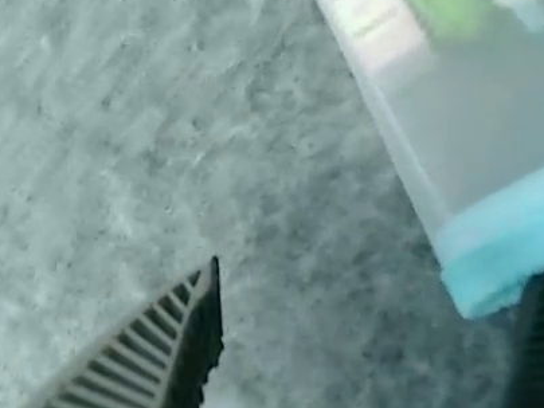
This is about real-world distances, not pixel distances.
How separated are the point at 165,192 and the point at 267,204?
3.3 centimetres

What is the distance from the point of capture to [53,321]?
185 mm

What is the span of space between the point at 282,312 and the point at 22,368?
0.090 m

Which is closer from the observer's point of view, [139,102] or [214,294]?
[214,294]

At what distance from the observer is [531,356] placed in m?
0.095

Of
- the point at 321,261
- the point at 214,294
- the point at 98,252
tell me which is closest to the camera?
the point at 214,294

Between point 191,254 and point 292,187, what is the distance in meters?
0.034

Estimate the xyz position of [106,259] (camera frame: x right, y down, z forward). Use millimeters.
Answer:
(-49, 16, 179)

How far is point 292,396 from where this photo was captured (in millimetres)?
148

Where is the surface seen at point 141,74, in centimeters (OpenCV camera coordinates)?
(-4.0, -3.9, 18.4)

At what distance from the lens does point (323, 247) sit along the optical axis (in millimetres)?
149

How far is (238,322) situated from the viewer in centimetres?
15.7

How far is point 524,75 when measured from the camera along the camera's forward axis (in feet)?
0.445

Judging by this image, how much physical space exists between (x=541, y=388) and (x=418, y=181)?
6.3 cm

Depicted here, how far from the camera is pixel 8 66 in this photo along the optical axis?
0.693ft

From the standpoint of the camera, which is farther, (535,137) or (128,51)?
(128,51)

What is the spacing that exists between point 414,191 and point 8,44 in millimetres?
154

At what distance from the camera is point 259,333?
0.154 meters

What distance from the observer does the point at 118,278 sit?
176mm

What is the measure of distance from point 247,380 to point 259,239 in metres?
0.035

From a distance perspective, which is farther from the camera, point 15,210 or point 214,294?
point 15,210

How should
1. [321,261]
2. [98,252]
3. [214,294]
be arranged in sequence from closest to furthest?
[214,294] → [321,261] → [98,252]

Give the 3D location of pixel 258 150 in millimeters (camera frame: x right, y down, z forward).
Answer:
(-4, -14, 161)
